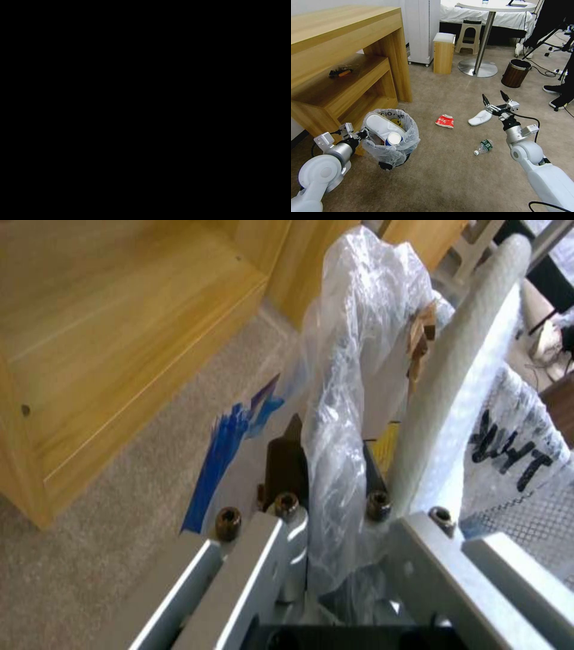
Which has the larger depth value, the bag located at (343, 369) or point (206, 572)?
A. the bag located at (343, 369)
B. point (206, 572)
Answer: A
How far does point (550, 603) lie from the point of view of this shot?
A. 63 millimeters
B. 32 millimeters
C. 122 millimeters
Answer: A
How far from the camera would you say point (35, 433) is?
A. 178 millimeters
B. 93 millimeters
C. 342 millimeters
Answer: C
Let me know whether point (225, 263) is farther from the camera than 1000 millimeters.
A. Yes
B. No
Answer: B
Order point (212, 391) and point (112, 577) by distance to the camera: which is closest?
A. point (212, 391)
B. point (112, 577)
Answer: B
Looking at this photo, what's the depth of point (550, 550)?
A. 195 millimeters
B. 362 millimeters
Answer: A
